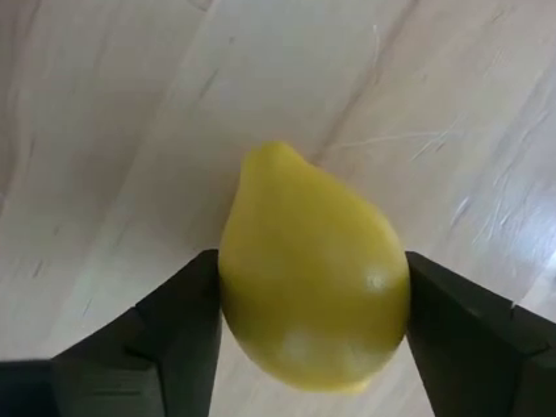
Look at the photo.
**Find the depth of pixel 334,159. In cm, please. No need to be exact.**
12 cm or so.

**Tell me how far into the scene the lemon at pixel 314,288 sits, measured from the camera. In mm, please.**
83 mm, roughly.

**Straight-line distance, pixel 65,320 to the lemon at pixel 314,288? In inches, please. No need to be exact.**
Roughly 3 in in a straight line.

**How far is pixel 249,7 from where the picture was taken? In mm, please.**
It's 105 mm away.

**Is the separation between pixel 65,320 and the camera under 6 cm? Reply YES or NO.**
NO

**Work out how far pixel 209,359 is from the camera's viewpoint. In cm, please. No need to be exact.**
Close to 9 cm.

